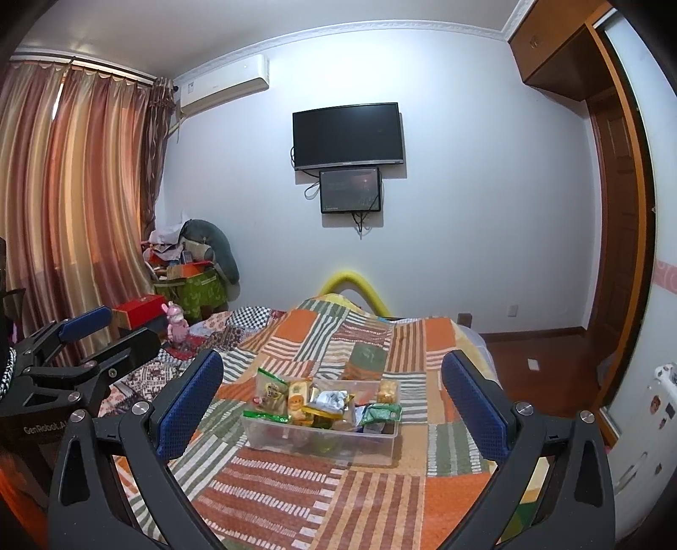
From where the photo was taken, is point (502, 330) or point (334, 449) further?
point (502, 330)

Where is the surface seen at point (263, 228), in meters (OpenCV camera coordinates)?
(-0.498, -0.388, 1.872)

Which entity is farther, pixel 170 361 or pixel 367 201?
pixel 367 201

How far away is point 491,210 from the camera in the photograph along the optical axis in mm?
1489

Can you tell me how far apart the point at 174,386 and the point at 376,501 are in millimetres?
333

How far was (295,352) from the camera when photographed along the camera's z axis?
839 millimetres

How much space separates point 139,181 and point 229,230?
0.98 metres

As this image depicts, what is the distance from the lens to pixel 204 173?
186.7 centimetres

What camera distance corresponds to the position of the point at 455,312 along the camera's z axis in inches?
67.97

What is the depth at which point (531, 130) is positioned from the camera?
124.6cm

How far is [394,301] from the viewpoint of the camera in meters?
1.80

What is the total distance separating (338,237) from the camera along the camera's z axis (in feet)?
5.82

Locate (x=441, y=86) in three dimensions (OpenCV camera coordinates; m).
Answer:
(0.780, -1.364, 1.334)

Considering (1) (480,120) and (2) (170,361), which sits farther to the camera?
(1) (480,120)

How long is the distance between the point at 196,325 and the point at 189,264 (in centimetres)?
52.7

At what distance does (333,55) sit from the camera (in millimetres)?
1422

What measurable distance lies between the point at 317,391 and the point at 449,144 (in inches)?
67.01

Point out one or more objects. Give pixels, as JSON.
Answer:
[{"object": "curtains", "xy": [76, 190]}]
